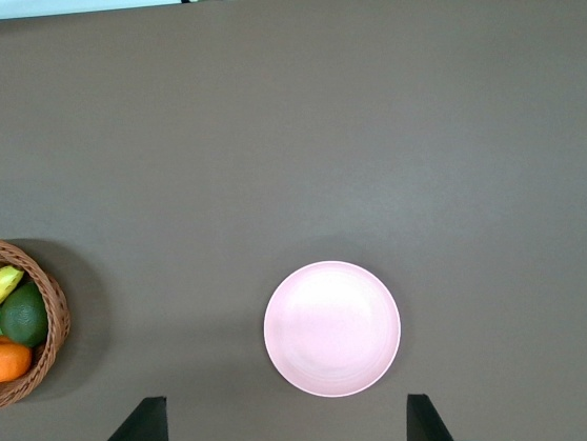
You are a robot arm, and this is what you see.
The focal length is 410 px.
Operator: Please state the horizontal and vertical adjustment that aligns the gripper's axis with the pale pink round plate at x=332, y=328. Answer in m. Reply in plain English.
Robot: Move the gripper 0.043 meters to the right and 0.101 meters down.
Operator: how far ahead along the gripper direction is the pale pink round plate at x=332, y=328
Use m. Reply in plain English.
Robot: 0.430 meters ahead.
